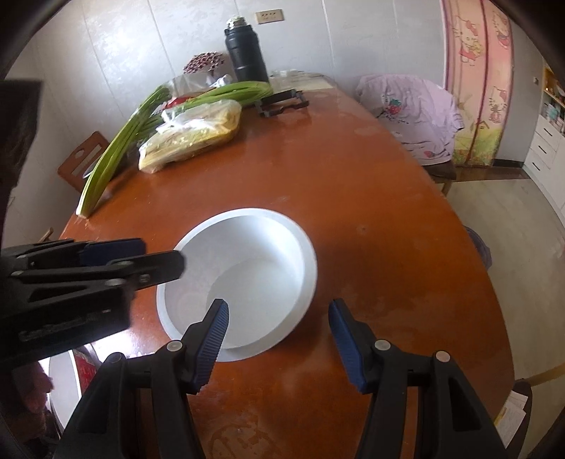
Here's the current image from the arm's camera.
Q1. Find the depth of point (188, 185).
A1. 30.9 centimeters

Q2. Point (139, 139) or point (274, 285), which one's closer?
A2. point (274, 285)

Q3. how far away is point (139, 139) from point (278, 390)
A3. 61.8 centimeters

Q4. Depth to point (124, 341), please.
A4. 17.0 centimeters

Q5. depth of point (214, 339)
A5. 8.9 centimeters

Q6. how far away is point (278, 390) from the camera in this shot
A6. 12.9 centimeters

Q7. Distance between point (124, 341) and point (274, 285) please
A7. 17.6 centimeters

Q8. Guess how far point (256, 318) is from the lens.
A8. 15.4 centimeters

